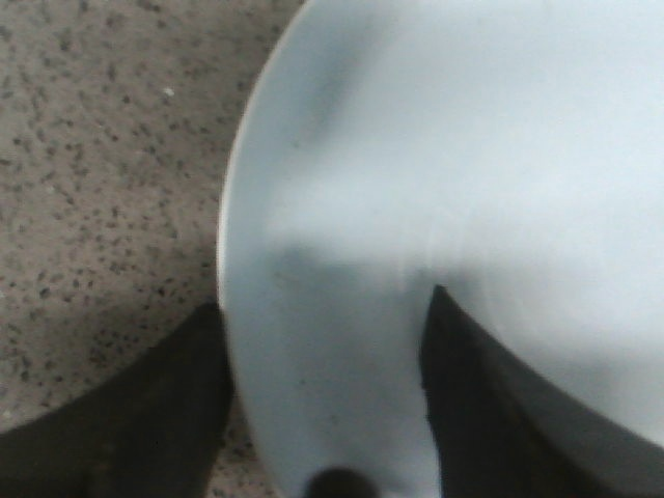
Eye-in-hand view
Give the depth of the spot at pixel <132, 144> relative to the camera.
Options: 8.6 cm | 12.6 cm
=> 12.6 cm
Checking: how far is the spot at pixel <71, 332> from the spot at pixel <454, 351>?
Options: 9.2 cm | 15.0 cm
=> 9.2 cm
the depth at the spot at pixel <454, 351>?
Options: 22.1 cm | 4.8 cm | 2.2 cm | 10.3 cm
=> 10.3 cm
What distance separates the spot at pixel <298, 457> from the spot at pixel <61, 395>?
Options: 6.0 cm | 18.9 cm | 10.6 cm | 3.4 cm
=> 6.0 cm
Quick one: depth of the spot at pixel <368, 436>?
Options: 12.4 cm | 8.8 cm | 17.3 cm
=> 12.4 cm
